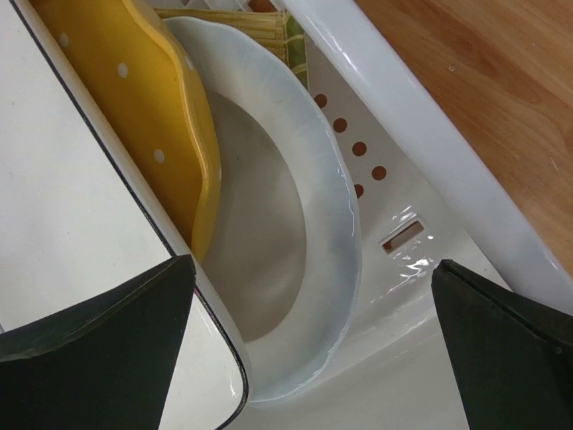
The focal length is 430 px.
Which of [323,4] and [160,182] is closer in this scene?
[323,4]

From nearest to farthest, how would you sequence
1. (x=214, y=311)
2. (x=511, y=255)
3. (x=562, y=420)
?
1. (x=562, y=420)
2. (x=511, y=255)
3. (x=214, y=311)

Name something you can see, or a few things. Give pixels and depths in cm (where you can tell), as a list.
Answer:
- round white plate (296, 216)
- woven plate (282, 37): 22.3 cm

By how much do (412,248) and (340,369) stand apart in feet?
0.34

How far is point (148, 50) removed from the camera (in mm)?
197

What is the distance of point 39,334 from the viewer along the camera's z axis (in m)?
0.09

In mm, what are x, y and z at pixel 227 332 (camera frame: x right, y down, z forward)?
(-22, 45, 166)

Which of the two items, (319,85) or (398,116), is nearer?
(398,116)

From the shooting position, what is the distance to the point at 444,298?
13.8 centimetres

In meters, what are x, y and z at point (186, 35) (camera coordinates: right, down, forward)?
(-0.046, -0.083, 0.200)

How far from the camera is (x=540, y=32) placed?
0.735ft

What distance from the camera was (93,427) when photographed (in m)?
0.09

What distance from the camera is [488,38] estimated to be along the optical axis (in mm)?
234

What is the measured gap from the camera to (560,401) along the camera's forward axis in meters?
0.07

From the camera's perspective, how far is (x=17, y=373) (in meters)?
0.07

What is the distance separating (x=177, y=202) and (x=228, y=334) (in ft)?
0.22

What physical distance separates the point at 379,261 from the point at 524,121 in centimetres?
12.2

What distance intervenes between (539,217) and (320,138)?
15.7 centimetres
